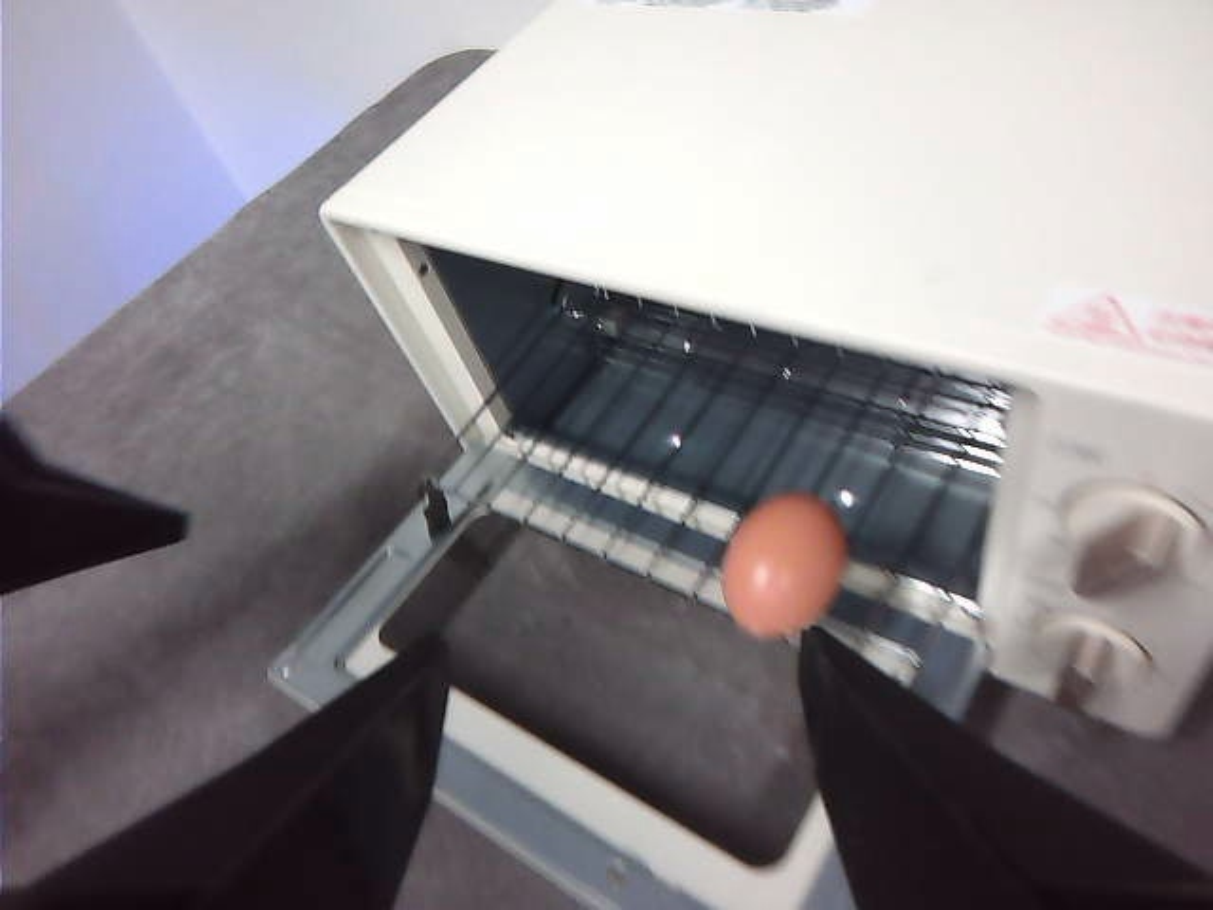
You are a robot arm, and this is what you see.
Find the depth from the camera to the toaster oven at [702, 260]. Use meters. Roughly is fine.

0.28 meters

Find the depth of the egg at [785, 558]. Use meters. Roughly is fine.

0.34 meters

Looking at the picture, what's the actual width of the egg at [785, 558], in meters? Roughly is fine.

0.05 meters

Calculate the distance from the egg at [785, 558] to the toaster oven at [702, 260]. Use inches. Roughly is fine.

5 inches

